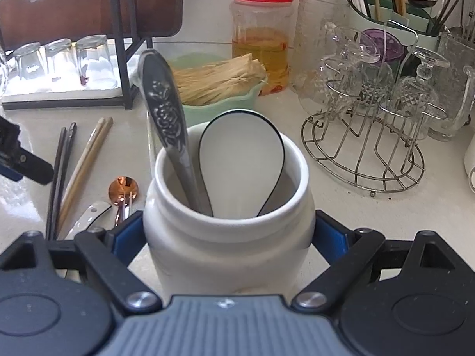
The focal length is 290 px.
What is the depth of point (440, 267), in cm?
6.5
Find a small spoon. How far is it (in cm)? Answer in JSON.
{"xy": [124, 188], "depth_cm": 27.0}
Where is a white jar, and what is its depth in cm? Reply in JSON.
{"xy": [200, 255], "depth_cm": 9.6}
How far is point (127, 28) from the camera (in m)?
0.41
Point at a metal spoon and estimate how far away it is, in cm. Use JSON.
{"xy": [159, 89], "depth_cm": 10.5}
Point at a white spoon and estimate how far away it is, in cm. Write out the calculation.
Location: (241, 146)
Endpoints: (200, 164), (283, 164)
Size in the image = 283 - 200 = 83 px
True size ≈ 3.7 cm
Depth = focal length * true size / size in the image = 290 * 3.7 / 83 = 12.9 cm
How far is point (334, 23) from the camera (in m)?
0.38
